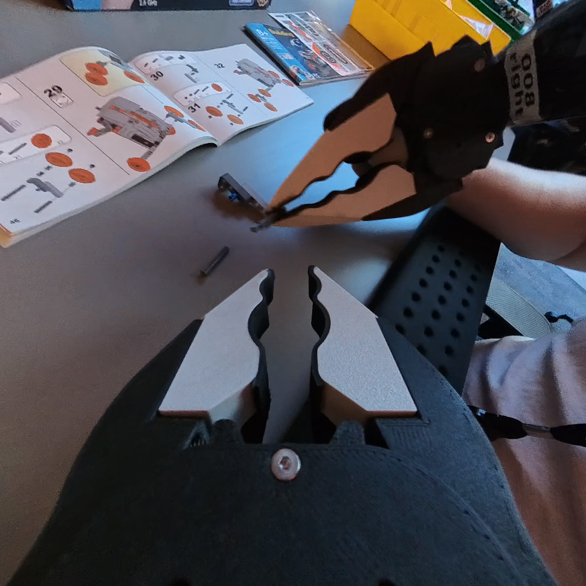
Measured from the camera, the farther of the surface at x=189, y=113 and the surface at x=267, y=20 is the surface at x=267, y=20.
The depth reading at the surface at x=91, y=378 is 137 mm.
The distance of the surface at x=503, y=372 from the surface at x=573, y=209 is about 196 mm.
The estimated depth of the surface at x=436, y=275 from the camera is 243 mm.
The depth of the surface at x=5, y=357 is 128 mm.
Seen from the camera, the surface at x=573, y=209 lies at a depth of 262 mm.
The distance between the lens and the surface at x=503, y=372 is 230 mm.
